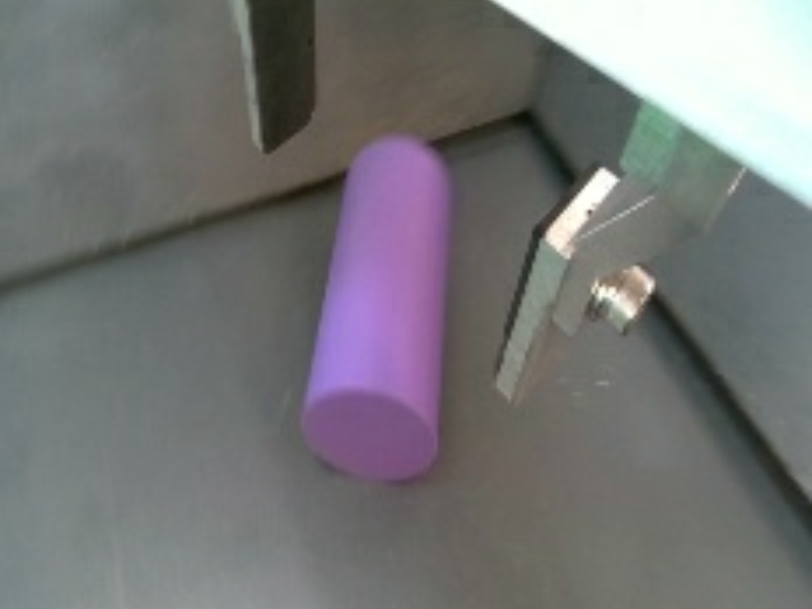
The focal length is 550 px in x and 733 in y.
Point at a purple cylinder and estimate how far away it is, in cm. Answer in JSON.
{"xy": [376, 386], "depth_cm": 18.2}
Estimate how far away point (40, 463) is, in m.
0.223
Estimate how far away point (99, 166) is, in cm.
26.2
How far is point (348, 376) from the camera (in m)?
0.184
